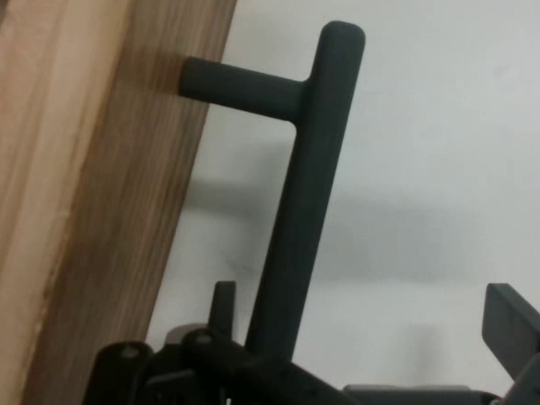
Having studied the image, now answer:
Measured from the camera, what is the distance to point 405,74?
0.850ft

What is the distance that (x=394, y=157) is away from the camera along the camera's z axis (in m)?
0.255

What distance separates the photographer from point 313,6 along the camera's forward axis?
0.872 feet

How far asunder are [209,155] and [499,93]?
135 millimetres

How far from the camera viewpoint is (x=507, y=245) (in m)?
0.247

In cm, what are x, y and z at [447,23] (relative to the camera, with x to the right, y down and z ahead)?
(8.2, -8.3, 26.0)

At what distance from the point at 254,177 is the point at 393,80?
0.078 metres

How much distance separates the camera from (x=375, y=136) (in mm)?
257

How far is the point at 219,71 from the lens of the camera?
174mm

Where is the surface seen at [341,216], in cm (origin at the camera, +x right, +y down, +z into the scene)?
(3.2, 0.6, 25.3)

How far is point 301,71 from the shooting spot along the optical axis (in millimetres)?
263

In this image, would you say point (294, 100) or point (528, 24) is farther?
point (528, 24)

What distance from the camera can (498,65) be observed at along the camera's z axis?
0.256 m

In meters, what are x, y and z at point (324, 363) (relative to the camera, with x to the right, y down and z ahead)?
(0.024, 0.070, 0.245)

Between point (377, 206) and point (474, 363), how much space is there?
78 millimetres

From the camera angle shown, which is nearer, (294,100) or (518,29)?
(294,100)

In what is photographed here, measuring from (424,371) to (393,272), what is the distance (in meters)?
0.043

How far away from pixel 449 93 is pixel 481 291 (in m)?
0.089

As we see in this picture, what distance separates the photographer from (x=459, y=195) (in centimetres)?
25.1

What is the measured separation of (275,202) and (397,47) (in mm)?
92

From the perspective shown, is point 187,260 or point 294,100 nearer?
point 294,100
